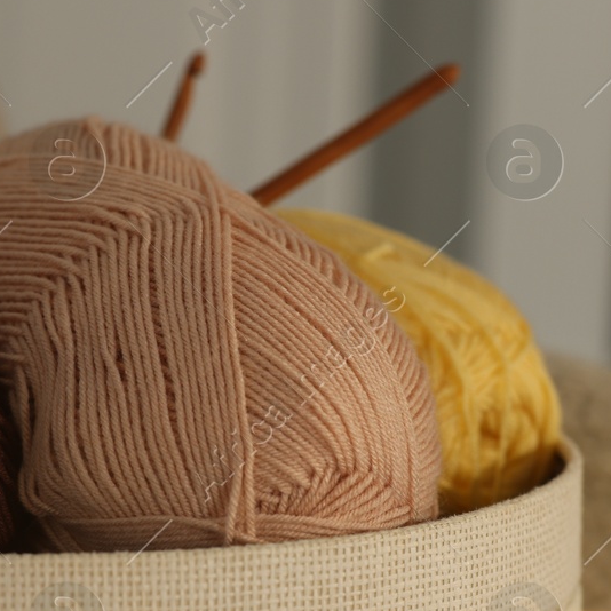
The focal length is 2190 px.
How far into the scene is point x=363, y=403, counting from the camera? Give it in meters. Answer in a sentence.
Point x=363, y=403 has a depth from the camera of 0.455 m.

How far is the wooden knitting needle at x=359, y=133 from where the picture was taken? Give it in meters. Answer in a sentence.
The wooden knitting needle at x=359, y=133 appears at a camera distance of 0.555 m.

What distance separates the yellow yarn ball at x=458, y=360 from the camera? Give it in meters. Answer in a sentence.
Looking through the camera, the yellow yarn ball at x=458, y=360 is about 0.491 m away.

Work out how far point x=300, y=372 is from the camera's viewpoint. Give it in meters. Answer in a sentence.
The photo places point x=300, y=372 at a depth of 0.449 m.

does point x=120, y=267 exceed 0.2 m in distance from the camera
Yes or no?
Yes.

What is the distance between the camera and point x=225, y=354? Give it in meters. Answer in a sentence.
Point x=225, y=354 appears at a camera distance of 0.445 m.

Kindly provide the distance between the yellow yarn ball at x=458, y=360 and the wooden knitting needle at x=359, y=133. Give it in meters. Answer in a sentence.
Taking depth into account, the yellow yarn ball at x=458, y=360 and the wooden knitting needle at x=359, y=133 are 0.089 m apart.

